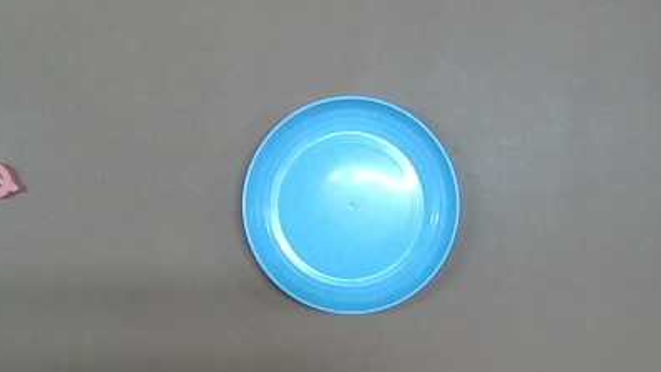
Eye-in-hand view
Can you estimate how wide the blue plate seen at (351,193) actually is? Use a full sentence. In reality, the blue plate seen at (351,193) is 19.8 cm wide.
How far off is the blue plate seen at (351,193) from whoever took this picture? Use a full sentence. Along the camera's viewing axis, the blue plate seen at (351,193) is 60.5 cm out.
